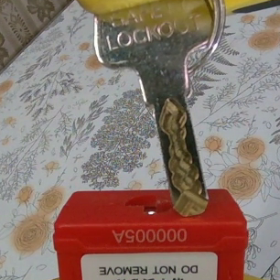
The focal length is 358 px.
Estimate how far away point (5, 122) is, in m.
0.510
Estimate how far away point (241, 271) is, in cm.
7.3
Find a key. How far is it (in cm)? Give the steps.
Location: (155, 46)
Edges: (152, 1), (203, 210)
Apparent span = sqrt((203 - 152)^2 + (210 - 1)^2) = 215 px
Real span ≈ 4.2 cm
Distance from the camera = focal length * real span / apparent span = 358 * 4.2 / 215 = 7.0 cm
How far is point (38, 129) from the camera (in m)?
0.478
